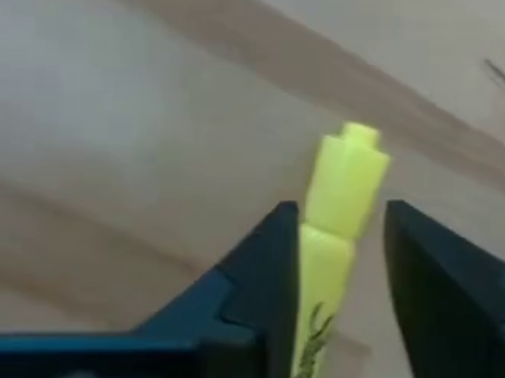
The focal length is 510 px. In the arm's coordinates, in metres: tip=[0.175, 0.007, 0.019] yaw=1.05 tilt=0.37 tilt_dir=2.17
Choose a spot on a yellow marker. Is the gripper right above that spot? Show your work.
Yellow marker: pixel (335, 201)
Going straight down, the gripper lands at: (324, 206)
Error right in the picture ≈ 0.003 m
Error up in the picture ≈ 0.001 m
Picture right, in the arm's axes = (cos(yaw), sin(yaw)) = (cos(1.05), sin(1.05)) = (0.498, 0.867)
Picture up, in the arm's axes = (-sin(yaw), cos(yaw)) = (-0.867, 0.498)
Move = error right × picture right + error up × picture up = 0.003 × (0.498, 0.867) + 0.001 × (-0.867, 0.498) = (0.001, 0.003) m
Target = tip + move = (0.175, 0.007) + (0.001, 0.003) = (0.176, 0.010) m
Length of the move = √(0.001² + 0.003²) = 0.003 m
Lined up (within 0.02 m)? 0.003 < 0.02, so yes
